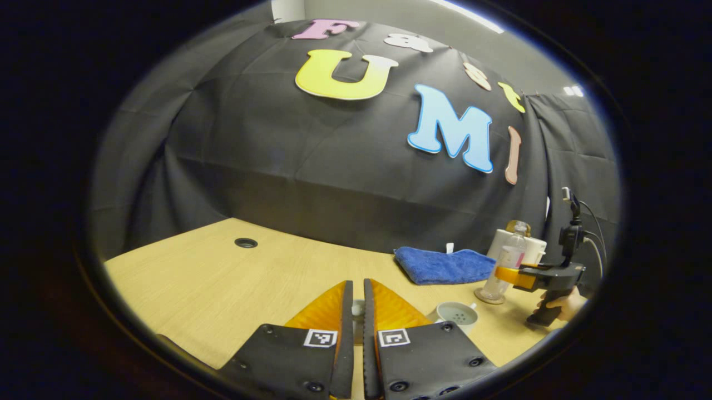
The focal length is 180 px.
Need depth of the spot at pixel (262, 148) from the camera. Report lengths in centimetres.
45.0

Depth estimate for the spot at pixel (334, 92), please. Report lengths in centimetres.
45.6

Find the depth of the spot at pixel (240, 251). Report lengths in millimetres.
313

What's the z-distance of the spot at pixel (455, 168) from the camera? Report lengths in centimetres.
52.6

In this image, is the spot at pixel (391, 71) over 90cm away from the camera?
No

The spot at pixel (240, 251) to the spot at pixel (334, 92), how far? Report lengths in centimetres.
56.9

